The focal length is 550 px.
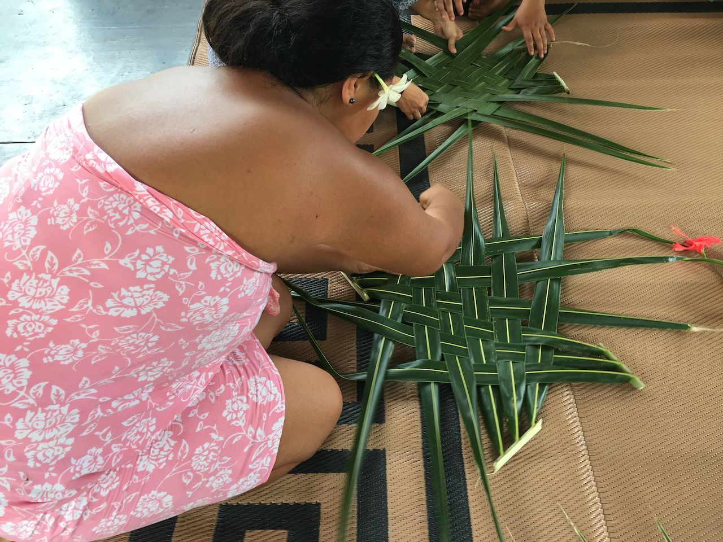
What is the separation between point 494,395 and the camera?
1.05m

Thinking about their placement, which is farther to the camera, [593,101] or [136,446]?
[593,101]

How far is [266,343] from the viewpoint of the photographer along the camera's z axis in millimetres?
1128

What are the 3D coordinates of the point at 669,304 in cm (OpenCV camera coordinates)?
(65, 7, 116)

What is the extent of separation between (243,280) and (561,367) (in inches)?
25.0

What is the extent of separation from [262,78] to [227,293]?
291mm

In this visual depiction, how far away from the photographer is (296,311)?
1.16m

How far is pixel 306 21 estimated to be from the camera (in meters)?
0.66

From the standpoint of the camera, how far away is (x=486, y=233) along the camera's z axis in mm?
1278

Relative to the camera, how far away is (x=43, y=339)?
2.23 ft

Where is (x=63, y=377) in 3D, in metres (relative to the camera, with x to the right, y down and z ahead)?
(-0.38, 0.14, 0.70)

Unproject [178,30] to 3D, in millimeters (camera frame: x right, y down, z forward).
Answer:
(-697, -914, 2088)

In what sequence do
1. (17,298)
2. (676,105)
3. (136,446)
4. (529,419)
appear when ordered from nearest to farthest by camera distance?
(17,298) → (136,446) → (529,419) → (676,105)

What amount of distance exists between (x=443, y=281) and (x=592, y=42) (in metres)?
1.00

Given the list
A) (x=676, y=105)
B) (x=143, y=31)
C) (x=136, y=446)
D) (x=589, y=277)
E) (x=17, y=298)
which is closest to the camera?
(x=17, y=298)

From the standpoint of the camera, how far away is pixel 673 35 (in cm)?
165

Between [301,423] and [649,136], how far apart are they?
116 cm

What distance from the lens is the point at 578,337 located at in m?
1.12

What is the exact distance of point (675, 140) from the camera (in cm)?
142

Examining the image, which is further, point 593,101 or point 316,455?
point 593,101

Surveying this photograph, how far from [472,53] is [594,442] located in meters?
1.10

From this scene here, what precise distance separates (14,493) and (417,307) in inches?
29.3

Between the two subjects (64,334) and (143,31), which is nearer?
(64,334)
